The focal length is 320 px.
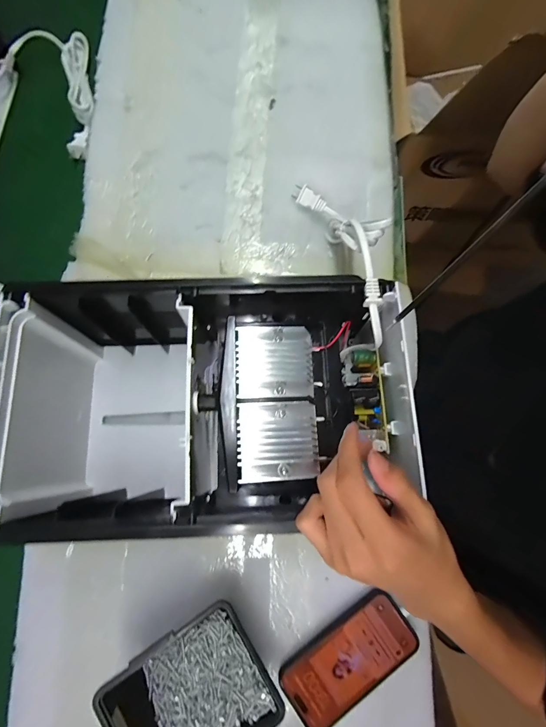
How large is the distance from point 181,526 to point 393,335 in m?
0.25

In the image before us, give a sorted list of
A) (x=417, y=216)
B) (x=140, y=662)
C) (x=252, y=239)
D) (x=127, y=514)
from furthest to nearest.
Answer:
(x=417, y=216) → (x=252, y=239) → (x=140, y=662) → (x=127, y=514)

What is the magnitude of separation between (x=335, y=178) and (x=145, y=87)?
12.25 inches

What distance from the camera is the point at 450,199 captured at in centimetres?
66.9

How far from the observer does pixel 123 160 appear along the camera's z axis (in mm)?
470

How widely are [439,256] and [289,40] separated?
0.55m

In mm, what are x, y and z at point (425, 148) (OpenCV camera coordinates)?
(242, -339, 548)

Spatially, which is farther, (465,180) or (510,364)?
(465,180)

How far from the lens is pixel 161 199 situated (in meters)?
0.46

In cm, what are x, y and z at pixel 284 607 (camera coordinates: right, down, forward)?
(1.2, 27.6, 34.4)

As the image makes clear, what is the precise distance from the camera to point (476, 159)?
57.6cm

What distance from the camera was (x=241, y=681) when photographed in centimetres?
29.7

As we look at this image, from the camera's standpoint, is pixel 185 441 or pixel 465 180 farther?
pixel 465 180

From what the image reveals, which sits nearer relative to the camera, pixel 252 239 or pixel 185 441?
pixel 185 441

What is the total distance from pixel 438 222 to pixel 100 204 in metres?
0.67

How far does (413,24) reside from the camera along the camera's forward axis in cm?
81.7

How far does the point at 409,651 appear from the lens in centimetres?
32.8

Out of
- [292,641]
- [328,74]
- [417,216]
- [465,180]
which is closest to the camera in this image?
[292,641]

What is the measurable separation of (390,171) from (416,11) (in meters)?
0.62

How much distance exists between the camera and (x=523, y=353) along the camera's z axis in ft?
0.97

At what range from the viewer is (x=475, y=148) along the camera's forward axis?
0.55 m

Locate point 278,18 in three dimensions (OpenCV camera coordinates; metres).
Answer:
(0.007, -0.541, 0.553)

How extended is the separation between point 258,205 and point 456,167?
1.256 feet
